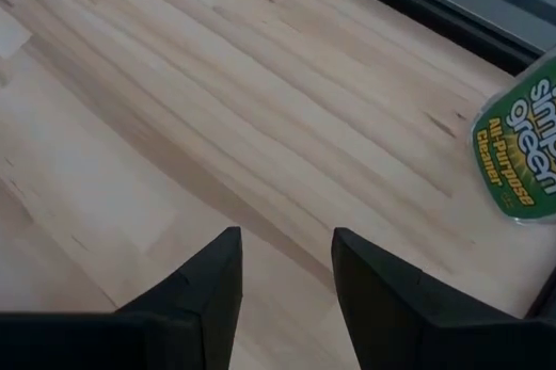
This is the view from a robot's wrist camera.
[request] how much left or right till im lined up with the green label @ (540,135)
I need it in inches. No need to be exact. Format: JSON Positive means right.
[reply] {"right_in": 7}
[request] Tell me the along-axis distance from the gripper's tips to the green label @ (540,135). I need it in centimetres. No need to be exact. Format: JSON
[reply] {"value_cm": 12}
